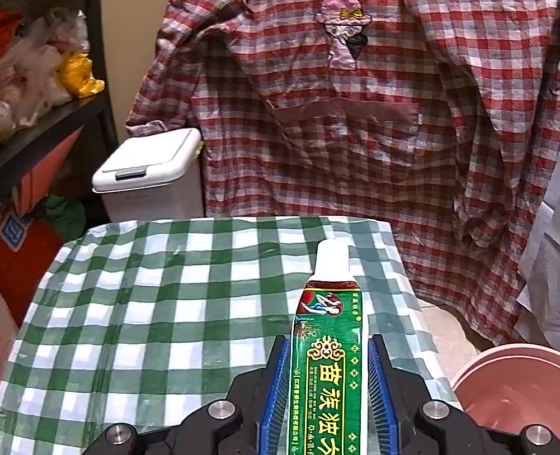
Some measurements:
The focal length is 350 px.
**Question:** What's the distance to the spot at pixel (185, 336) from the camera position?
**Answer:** Maybe 0.324 m.

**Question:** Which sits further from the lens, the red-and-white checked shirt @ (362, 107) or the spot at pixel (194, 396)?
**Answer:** The red-and-white checked shirt @ (362, 107) is the farther one.

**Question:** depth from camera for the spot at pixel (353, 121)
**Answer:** Around 0.639 m.

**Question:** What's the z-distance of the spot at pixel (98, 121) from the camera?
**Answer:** Maybe 0.713 m.

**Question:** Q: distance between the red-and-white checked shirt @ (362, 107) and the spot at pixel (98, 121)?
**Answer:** That's roughly 0.598 m.

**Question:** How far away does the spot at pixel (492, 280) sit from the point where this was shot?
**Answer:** Approximately 0.564 m.

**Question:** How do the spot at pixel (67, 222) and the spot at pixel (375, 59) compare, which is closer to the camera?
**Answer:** Should be the spot at pixel (375, 59).

